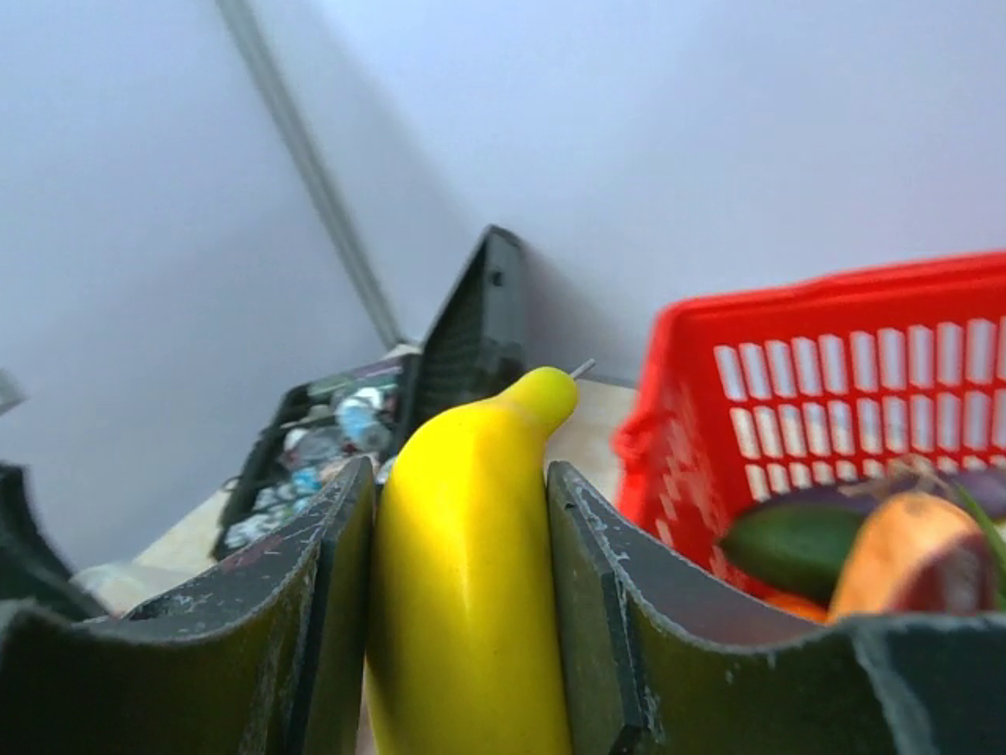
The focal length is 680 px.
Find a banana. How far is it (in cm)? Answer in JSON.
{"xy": [464, 677], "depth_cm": 10.5}
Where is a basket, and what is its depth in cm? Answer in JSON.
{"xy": [959, 360], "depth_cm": 40.4}
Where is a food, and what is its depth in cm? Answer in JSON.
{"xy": [918, 567], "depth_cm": 28.7}
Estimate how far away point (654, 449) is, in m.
0.356
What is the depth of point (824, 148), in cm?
54.0
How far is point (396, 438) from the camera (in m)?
0.778
